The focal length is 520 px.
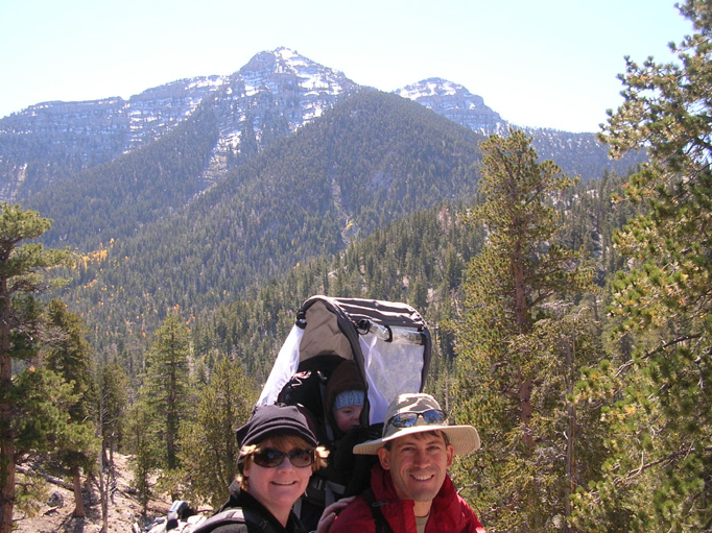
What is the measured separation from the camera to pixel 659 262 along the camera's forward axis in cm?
748

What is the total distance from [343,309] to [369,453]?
145 cm

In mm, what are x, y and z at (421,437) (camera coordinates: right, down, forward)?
(378, 994, 3002)

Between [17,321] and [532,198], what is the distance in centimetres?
1220

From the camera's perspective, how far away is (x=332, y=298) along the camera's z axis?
449 centimetres

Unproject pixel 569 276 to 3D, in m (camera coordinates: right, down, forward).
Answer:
(4.65, 0.23, 11.35)

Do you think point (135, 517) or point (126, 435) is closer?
point (135, 517)

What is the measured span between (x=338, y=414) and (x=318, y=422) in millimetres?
173

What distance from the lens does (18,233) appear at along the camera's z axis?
1202 centimetres

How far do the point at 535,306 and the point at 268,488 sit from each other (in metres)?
10.8

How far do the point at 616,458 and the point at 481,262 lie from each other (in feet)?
19.3

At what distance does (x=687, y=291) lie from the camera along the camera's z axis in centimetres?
655

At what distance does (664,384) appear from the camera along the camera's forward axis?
255 inches

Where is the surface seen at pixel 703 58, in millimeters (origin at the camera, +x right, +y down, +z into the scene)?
(4861, -2905, 7358)

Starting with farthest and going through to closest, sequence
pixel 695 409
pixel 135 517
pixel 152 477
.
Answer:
pixel 152 477, pixel 135 517, pixel 695 409

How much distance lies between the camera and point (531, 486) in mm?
9798

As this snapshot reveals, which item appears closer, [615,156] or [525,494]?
[615,156]

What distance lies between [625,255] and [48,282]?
12.7m

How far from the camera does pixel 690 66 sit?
7.41 metres

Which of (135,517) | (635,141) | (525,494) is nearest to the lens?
(635,141)

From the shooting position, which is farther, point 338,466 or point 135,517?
point 135,517

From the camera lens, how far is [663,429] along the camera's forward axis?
647cm

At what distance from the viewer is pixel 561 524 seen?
904 cm
